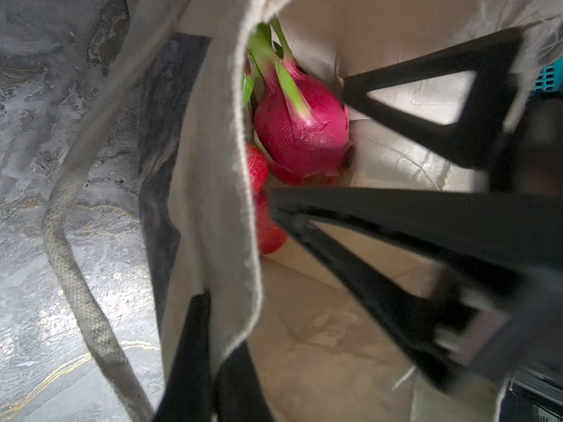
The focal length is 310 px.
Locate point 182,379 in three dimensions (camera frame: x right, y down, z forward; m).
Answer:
(-0.021, 0.033, 0.065)

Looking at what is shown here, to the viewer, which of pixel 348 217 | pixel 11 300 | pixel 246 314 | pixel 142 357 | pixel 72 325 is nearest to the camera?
pixel 246 314

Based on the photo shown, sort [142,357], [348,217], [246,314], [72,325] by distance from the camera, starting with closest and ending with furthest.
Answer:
[246,314]
[348,217]
[72,325]
[142,357]

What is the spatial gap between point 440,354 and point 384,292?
21 mm

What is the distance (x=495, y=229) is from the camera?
8.0 cm

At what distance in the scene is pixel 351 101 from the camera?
0.601 feet

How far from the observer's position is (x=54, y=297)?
231 millimetres

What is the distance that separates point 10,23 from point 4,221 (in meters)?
0.142

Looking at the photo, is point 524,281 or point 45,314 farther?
point 45,314

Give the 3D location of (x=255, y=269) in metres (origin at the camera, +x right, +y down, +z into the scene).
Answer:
(-0.008, 0.014, 0.084)

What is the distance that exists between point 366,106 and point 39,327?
29.0cm

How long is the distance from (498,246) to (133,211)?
0.849 ft

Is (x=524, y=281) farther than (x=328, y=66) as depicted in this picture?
No

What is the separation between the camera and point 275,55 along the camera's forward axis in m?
0.232

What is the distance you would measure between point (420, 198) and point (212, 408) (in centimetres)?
7.0

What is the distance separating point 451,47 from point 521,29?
0.023 meters

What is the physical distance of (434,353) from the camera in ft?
0.363

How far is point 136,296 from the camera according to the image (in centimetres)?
27.6

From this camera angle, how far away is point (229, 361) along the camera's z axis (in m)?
0.073

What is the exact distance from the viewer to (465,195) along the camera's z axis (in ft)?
0.283

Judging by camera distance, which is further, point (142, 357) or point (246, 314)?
point (142, 357)

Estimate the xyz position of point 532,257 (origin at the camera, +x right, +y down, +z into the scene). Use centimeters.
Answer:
(5.0, 0.8, 7.6)

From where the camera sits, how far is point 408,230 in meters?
0.092
